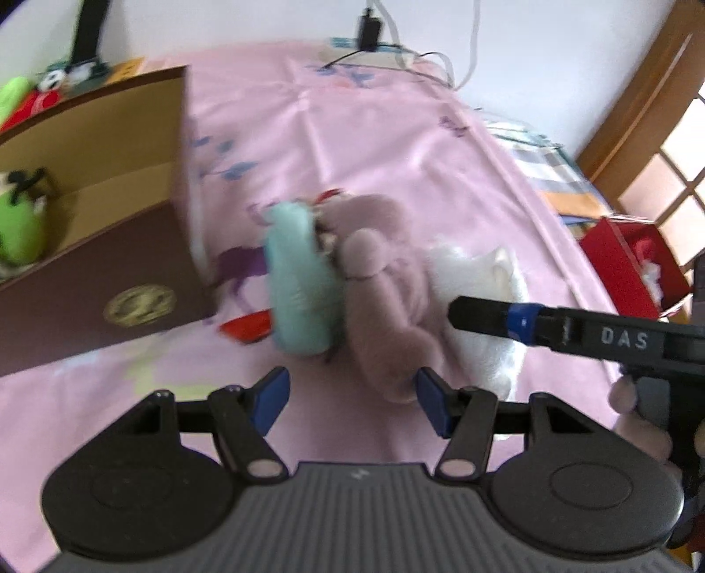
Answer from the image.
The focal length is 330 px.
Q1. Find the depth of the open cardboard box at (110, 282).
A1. Approx. 13.3 centimeters.

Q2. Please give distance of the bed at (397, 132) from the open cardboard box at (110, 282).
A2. Approx. 36.5 centimeters.

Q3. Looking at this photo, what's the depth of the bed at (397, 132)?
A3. Approx. 38.4 centimeters.

